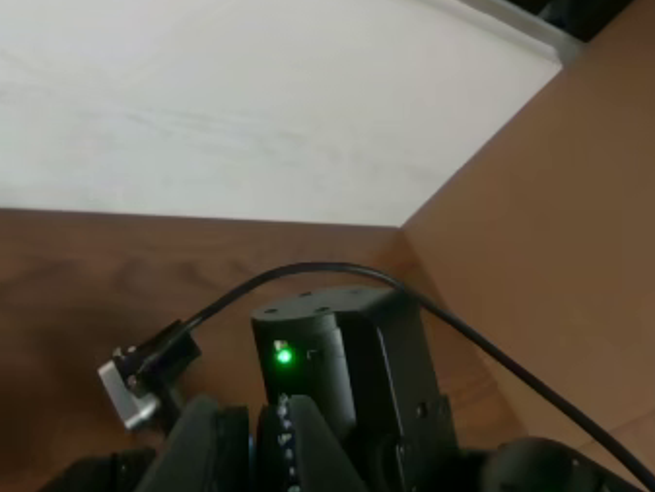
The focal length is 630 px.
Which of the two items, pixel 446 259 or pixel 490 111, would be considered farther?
pixel 446 259

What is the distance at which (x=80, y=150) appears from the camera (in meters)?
0.59

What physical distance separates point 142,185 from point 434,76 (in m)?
0.37

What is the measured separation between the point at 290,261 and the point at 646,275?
43.9 centimetres

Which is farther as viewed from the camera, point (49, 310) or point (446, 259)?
point (446, 259)

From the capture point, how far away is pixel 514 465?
25.8 cm

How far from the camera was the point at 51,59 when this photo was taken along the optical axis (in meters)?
0.49

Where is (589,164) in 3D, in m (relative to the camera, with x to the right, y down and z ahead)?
(0.344, -0.110, 0.876)

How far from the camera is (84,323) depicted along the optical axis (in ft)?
1.90

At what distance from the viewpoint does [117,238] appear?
67.3 cm

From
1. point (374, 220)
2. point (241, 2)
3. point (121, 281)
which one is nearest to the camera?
point (241, 2)

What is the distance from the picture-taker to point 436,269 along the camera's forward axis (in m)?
1.04

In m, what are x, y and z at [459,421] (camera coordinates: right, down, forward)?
(0.168, 0.226, 0.859)

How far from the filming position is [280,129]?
2.341ft

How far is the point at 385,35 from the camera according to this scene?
67.1cm

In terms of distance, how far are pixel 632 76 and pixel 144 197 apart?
0.63 m

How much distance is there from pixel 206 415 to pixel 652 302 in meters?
0.84

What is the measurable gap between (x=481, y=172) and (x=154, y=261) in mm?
537

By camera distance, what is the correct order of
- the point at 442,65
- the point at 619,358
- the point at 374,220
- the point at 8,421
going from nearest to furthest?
the point at 8,421 → the point at 442,65 → the point at 619,358 → the point at 374,220

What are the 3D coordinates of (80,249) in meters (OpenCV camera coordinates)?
(-0.256, 0.004, 0.631)

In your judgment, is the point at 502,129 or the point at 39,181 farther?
the point at 502,129

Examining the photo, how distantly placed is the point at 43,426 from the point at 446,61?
58.5cm

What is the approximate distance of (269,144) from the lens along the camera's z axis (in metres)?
0.73
